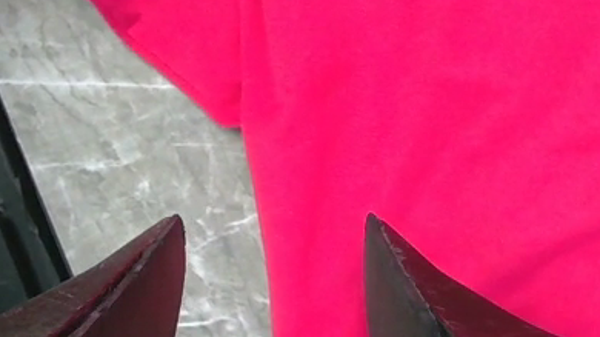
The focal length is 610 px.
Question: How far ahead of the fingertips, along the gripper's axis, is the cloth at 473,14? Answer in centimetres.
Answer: 10.5 centimetres

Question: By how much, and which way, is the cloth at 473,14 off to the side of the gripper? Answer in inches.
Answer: right 2.8 inches

